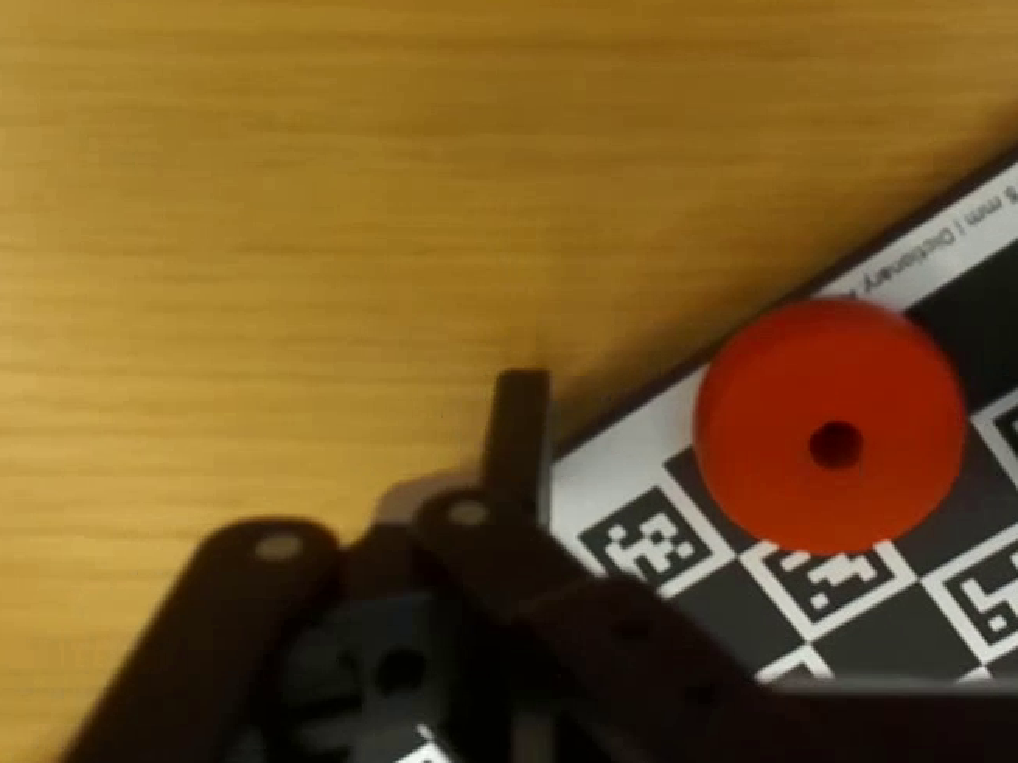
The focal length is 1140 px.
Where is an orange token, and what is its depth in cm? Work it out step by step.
Position in the image: (830, 406)
Endpoints: (693, 427), (964, 427)
Size in the image = 964 - 693 = 271 px
True size ~ 3.6 cm
Depth = focal length * true size / size in the image = 1140 * 3.6 / 271 = 15.1 cm
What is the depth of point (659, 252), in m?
0.159
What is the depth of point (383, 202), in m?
0.155
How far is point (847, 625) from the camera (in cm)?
17.6
